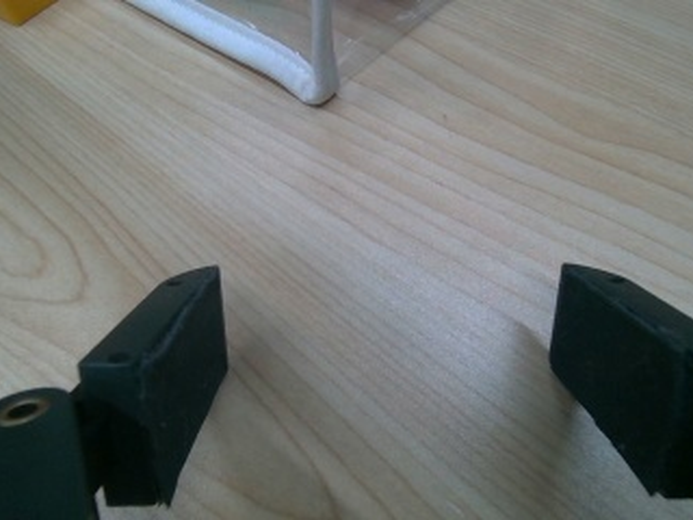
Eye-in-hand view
Going straight from the surface at (514, 401) to the surface at (267, 423) covers 0.05m.
From the look of it, the surface at (349, 386) is 0.10m from the camera.
Depth-wise, of the surface at (514, 401) and the surface at (399, 83), the nearer is the surface at (514, 401).
The nearer to the camera, of the surface at (267, 423) and the surface at (280, 157), is the surface at (267, 423).
Relative to the camera, the surface at (247, 479) sits at a depth of 0.09m.
Along the camera's viewing axis, the surface at (477, 185) is 0.13m out.
